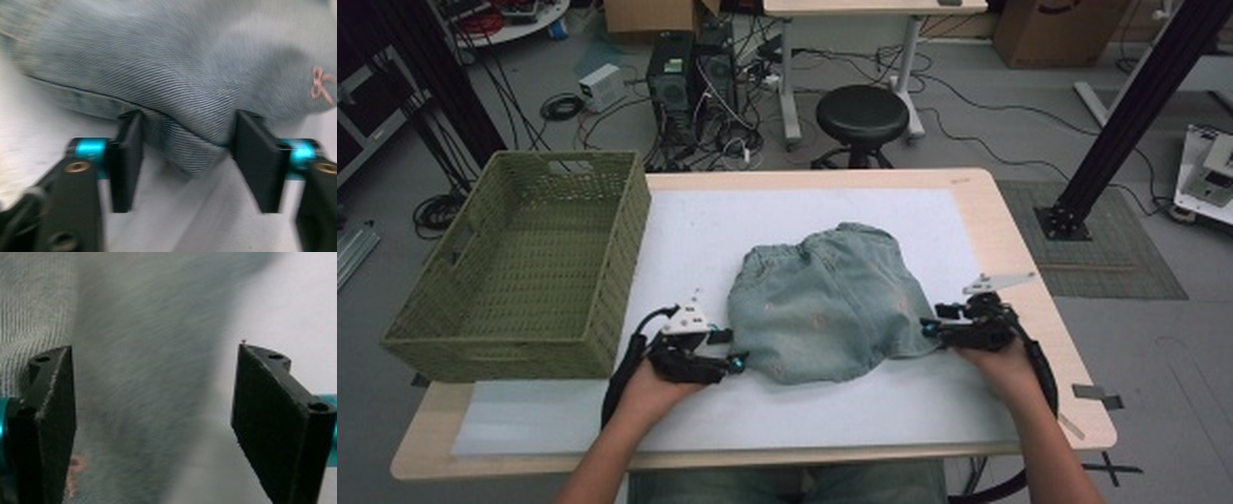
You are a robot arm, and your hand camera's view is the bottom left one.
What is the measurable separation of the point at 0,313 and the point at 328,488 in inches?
4.26

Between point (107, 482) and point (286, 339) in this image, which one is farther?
point (286, 339)

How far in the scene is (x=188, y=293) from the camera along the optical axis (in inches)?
5.08

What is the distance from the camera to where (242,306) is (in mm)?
135

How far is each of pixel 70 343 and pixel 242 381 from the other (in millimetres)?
56

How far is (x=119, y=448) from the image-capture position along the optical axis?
9.9cm

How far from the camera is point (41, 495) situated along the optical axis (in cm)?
7.6

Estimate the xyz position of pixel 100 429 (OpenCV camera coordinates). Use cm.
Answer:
(-1.8, 1.3, 10.2)

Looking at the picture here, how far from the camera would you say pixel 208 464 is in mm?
109

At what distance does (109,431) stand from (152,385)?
0.02 m

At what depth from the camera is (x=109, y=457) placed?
98mm

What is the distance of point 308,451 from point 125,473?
0.04 m

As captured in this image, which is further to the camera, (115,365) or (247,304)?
(247,304)

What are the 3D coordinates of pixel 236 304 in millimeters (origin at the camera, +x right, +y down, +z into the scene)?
(22, -24, 135)

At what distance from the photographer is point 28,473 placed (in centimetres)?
7.5

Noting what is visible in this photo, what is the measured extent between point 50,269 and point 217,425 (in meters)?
0.08

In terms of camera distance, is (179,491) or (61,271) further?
(61,271)

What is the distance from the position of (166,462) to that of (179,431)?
1.0cm

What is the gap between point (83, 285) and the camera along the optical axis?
0.14 m

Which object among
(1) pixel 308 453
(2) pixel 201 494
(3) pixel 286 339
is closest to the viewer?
(1) pixel 308 453

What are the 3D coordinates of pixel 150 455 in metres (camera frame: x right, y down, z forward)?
(-0.005, 0.020, 0.102)

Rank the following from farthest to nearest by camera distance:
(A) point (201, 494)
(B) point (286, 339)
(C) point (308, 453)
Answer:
1. (B) point (286, 339)
2. (A) point (201, 494)
3. (C) point (308, 453)

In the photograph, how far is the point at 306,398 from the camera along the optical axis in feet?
0.26
